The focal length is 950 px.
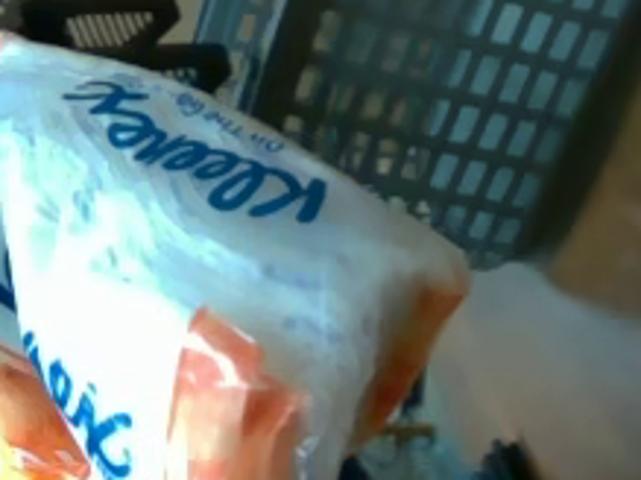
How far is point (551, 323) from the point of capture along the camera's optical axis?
71.2 cm

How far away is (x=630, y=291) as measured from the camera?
0.639 metres

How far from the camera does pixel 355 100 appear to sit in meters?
0.633

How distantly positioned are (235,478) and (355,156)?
0.590m

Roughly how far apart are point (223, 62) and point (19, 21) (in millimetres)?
99

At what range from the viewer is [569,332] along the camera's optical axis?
690 millimetres

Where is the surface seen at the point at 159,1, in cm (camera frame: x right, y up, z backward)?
(-8.5, 12.5, -48.7)

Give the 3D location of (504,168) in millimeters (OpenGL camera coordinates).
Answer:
(130, 52, -690)

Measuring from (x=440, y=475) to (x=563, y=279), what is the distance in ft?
0.676

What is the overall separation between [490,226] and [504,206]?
0.019 metres

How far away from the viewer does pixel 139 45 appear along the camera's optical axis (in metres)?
0.437

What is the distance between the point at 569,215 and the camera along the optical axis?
724 mm

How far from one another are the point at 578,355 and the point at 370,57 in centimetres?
25.0

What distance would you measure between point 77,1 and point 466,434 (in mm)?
484

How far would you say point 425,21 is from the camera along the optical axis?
618mm

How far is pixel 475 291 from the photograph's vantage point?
2.727ft

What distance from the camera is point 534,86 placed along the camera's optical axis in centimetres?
66.3

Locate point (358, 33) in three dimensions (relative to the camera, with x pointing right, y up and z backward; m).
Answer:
(0.024, 0.133, -0.610)
